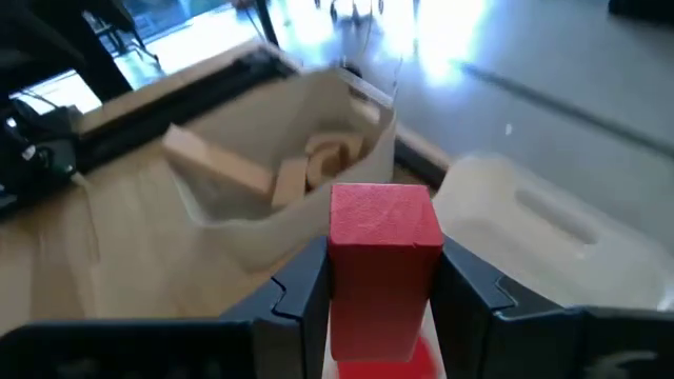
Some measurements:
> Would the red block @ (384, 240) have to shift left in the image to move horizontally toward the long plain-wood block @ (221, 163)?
Yes
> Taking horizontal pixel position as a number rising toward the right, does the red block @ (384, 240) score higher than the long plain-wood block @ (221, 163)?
Yes
